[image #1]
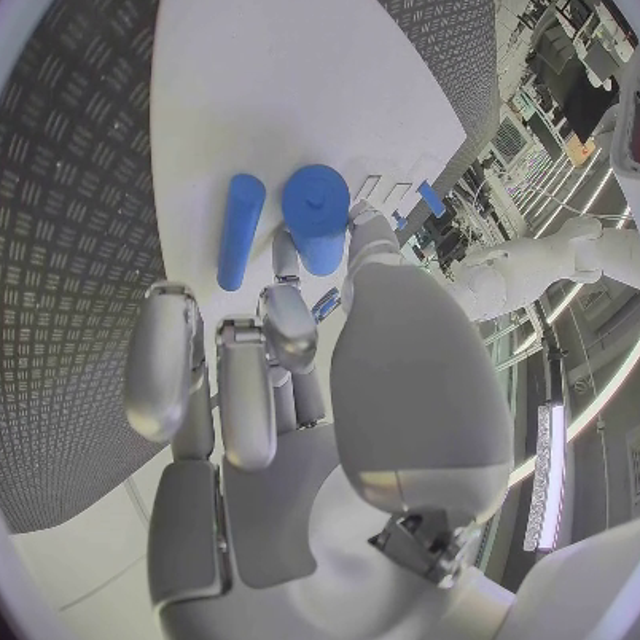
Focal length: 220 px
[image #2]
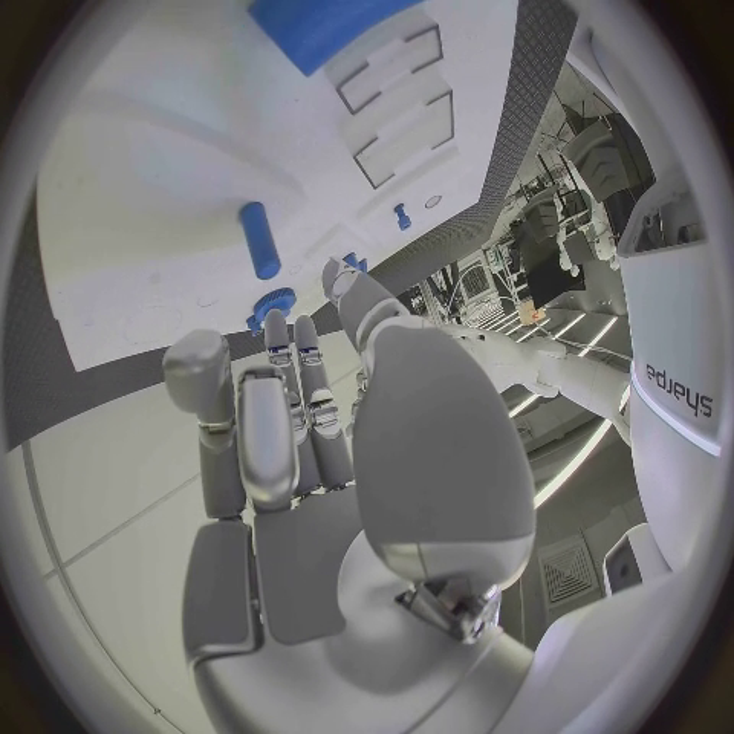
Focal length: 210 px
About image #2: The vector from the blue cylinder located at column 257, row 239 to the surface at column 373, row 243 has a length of 17.9 cm.
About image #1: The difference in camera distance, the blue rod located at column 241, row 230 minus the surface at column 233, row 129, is 2.5 cm.
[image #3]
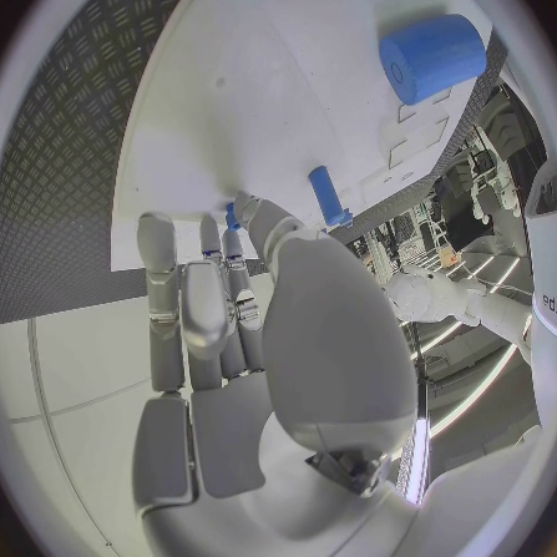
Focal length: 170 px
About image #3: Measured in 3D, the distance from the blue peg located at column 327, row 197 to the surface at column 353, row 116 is 5.3 cm.
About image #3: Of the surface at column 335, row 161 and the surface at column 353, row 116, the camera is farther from the surface at column 335, row 161.
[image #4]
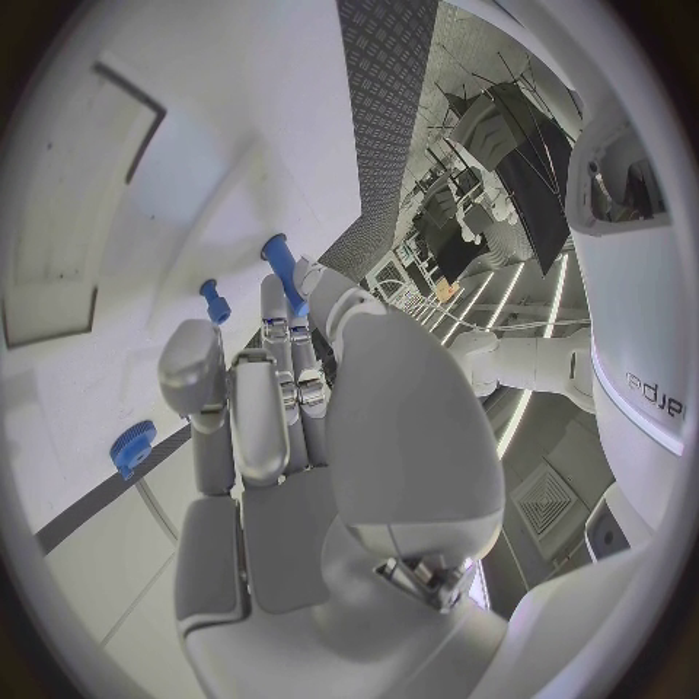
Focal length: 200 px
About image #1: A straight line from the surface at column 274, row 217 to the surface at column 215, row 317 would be 7.7 cm long.
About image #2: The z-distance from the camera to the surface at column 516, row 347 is 39.6 cm.
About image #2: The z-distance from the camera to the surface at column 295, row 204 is 13.1 cm.
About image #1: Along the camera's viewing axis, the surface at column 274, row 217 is 11.3 cm out.
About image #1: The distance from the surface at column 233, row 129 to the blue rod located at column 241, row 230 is 3.3 cm.
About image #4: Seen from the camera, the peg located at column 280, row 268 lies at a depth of 12.3 cm.
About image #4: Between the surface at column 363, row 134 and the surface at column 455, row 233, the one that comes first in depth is the surface at column 363, row 134.
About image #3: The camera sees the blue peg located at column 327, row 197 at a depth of 11.9 cm.
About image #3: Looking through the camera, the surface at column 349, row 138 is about 10.9 cm away.
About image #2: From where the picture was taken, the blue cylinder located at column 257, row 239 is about 10.2 cm away.
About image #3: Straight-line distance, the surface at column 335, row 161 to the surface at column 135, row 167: 15.0 cm.
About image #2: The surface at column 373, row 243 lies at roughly 24.9 cm from the camera.
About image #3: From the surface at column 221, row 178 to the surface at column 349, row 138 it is 10.2 cm.
